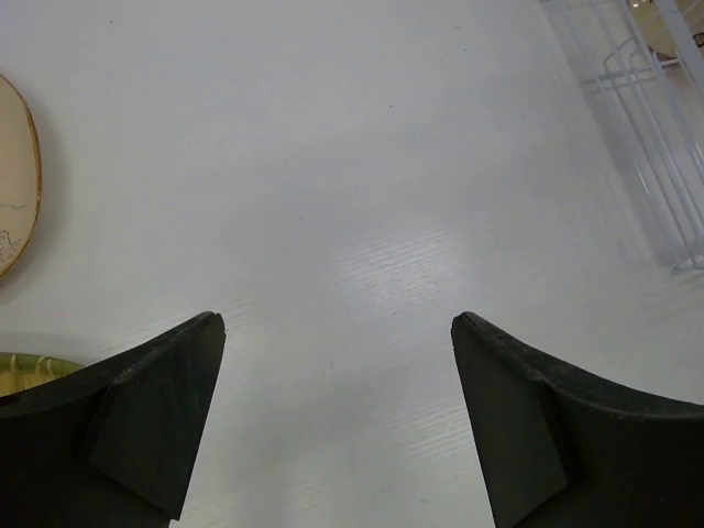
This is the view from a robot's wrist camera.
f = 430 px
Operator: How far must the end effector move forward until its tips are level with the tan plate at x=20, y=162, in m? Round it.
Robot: 0.16 m
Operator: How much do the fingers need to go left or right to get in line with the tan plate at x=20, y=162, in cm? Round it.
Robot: 22 cm to the left
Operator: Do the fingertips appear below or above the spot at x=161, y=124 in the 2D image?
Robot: below
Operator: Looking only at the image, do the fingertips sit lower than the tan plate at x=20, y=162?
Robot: yes
